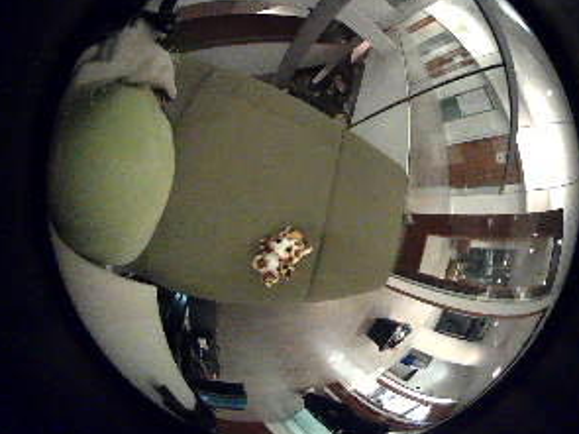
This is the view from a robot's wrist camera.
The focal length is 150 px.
Prompt: Tell me the distance between the camera and pixel (242, 258).
[A] 66.1 cm
[B] 44.0 cm
Response: B

Prompt: Need the farther of pixel (387, 203) and pixel (334, 195) from the camera.
[A] pixel (387, 203)
[B] pixel (334, 195)
Response: A

Prompt: Depth of pixel (438, 201) from the viewer?
[A] 266.4 cm
[B] 572.1 cm
[C] 124.1 cm
Response: C

